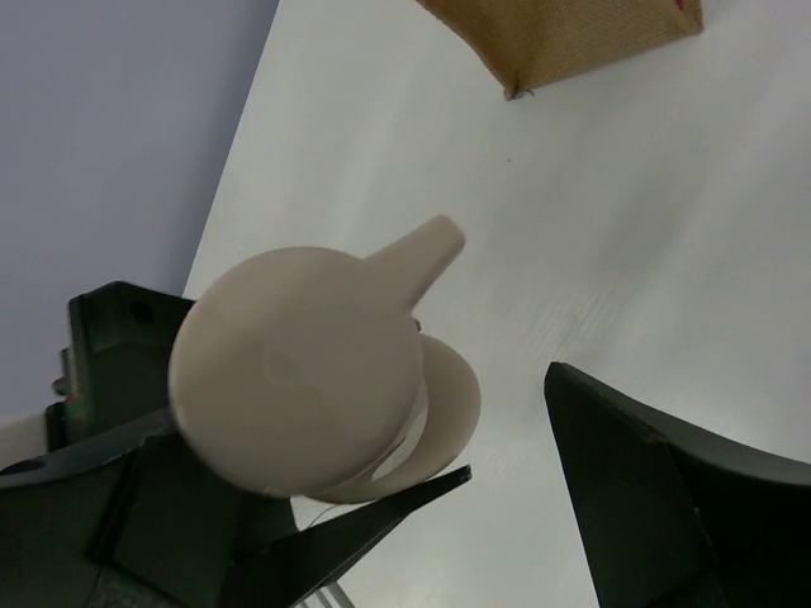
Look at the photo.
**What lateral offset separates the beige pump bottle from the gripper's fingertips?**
1.5 cm left

